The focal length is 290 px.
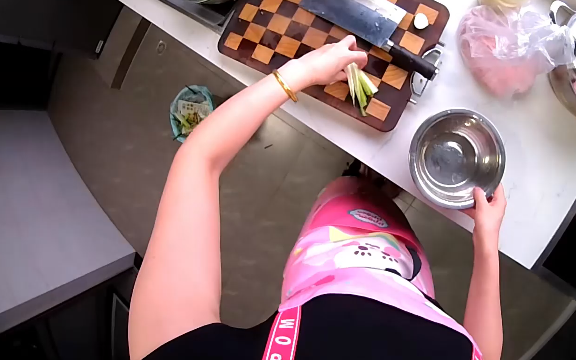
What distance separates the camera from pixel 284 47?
53.5 centimetres

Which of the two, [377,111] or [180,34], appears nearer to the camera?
[377,111]

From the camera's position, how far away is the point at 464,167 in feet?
1.57

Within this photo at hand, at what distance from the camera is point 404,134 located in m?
0.52

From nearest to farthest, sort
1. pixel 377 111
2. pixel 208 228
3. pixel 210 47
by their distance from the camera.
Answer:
pixel 208 228 → pixel 377 111 → pixel 210 47

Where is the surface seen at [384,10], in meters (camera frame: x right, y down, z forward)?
(0.171, -0.322, 0.453)

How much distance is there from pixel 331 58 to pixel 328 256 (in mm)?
332

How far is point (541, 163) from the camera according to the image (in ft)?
1.36

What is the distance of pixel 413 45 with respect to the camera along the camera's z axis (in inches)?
17.78

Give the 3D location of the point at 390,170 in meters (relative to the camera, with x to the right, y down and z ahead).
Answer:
(0.198, -0.016, 0.531)

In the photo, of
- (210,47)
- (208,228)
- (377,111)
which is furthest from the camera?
(210,47)

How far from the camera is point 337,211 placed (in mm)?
675

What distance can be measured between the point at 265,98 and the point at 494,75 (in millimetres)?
417

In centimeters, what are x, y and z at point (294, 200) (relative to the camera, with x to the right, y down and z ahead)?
(3.2, 10.0, 138.6)

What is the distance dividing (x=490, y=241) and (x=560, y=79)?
0.35m

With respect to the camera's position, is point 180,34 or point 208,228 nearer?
point 208,228

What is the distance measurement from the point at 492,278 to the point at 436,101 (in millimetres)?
348

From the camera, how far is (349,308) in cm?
24.6

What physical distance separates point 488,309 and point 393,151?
1.131 feet

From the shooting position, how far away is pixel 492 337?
0.31 m

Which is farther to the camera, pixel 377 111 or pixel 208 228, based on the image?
pixel 377 111

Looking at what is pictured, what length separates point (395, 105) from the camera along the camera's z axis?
490 mm

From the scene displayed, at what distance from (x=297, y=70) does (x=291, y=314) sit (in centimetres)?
33.1
